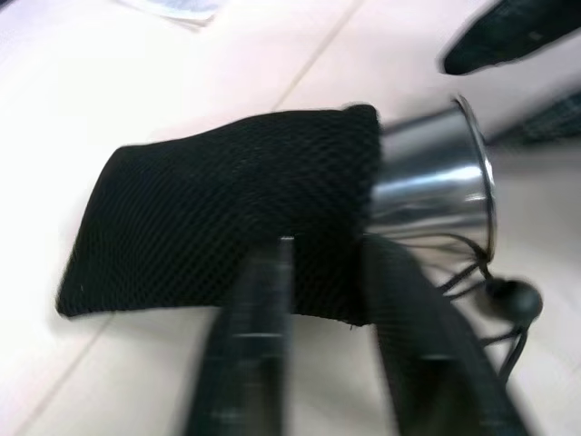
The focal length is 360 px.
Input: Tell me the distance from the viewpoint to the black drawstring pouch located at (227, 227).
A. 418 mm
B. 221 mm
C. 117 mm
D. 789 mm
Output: C
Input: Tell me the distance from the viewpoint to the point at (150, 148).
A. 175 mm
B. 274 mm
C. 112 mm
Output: A
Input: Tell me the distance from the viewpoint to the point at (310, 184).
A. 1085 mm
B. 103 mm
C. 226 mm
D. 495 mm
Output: B
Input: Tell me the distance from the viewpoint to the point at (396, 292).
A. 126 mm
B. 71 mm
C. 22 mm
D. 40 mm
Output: B
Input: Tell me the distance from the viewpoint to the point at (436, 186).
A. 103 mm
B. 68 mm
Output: A
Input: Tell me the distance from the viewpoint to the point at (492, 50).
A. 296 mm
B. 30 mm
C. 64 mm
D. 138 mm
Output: D
